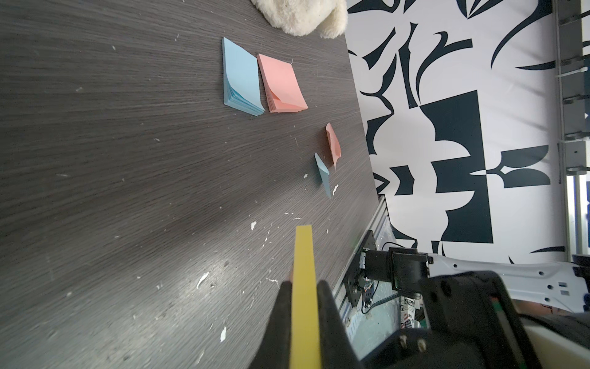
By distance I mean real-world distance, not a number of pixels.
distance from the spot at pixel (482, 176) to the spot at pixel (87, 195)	31 in
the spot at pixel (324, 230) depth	15 in
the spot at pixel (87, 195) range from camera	5 in
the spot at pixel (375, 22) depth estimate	24 in
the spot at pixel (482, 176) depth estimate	23 in
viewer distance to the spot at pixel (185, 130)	8 in
